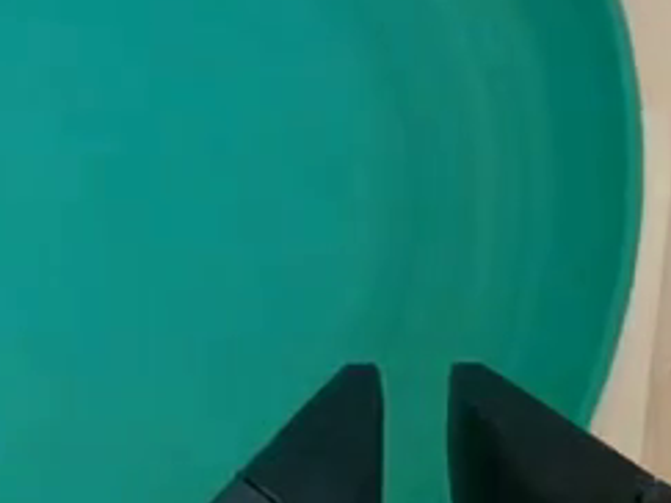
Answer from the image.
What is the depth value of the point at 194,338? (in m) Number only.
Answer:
0.192
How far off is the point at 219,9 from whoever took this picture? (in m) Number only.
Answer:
0.208
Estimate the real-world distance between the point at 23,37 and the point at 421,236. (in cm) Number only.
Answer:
10.6
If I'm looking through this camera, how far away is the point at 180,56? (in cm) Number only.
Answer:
20.6
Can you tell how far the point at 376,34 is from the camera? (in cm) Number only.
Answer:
19.9
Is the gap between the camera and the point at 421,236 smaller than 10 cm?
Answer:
no
